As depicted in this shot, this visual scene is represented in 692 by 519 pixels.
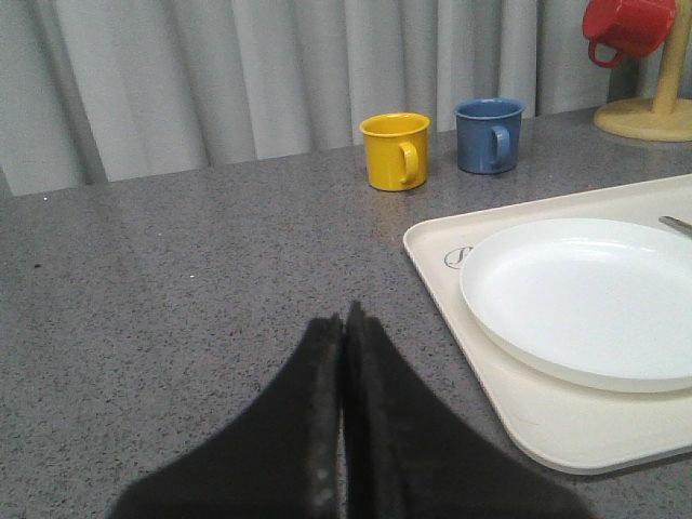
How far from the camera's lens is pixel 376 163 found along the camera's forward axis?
589 mm

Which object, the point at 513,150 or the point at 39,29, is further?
the point at 39,29

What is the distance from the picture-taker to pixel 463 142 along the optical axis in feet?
2.015

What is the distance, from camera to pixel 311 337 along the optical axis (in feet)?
0.362

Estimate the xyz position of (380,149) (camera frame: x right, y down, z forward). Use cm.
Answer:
(3.6, -9.3, 57.5)

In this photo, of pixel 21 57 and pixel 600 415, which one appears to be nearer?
pixel 600 415

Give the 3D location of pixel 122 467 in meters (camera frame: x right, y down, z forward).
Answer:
(-0.125, 0.130, 0.299)

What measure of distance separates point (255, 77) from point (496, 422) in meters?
0.535

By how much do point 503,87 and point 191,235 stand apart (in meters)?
0.489

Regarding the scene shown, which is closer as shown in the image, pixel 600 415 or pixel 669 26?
pixel 600 415

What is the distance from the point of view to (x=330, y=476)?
6.3 cm

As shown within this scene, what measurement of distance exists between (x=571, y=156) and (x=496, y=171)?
10.1cm

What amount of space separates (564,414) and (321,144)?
53.5 centimetres

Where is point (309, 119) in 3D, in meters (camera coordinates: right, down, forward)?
(-0.051, -0.160, 0.732)

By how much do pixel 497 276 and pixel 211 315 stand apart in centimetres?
22.8

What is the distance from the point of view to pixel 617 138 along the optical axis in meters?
0.666

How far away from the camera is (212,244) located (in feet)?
1.724

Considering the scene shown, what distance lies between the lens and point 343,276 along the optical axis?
449 mm

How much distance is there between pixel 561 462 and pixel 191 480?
0.248 meters

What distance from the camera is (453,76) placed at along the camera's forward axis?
729mm

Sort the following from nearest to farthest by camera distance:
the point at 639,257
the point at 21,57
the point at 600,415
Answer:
1. the point at 600,415
2. the point at 639,257
3. the point at 21,57

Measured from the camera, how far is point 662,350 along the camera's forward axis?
12.99 inches

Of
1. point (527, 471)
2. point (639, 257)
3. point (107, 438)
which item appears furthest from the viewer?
point (639, 257)
